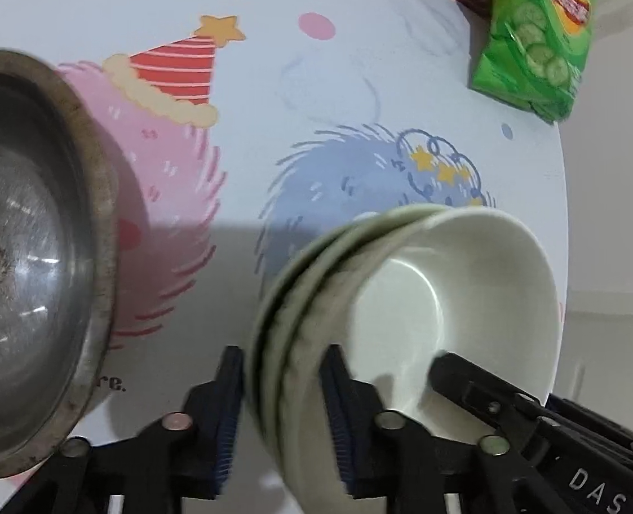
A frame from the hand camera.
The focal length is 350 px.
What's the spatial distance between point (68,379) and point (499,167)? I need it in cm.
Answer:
around 28.8 centimetres
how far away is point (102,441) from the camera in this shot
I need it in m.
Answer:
around 0.131 metres
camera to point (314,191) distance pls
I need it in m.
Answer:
around 0.178 metres
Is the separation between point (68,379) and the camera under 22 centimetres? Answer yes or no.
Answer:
yes
